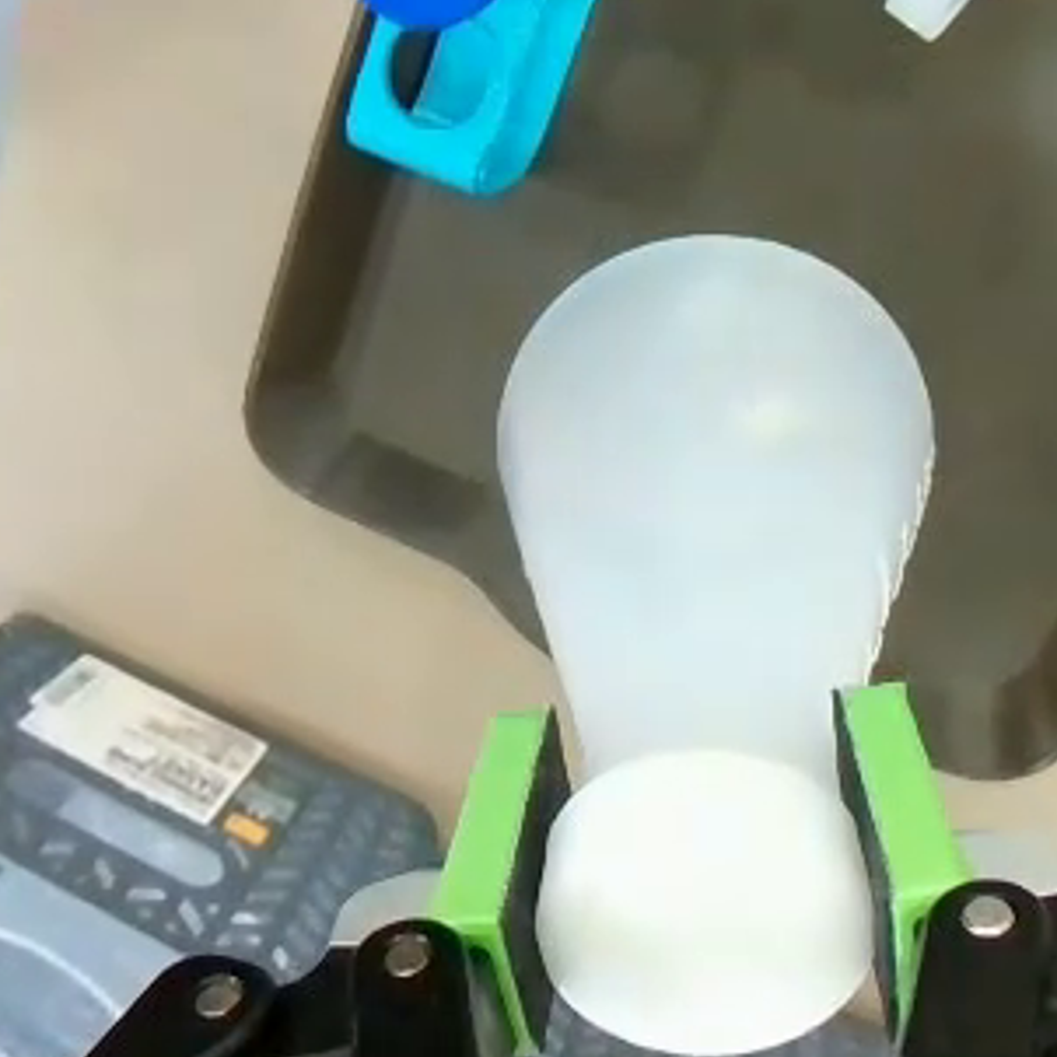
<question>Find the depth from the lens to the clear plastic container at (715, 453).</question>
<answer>Approx. 19.4 cm</answer>
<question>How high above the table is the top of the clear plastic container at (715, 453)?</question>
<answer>Approx. 27.5 cm</answer>
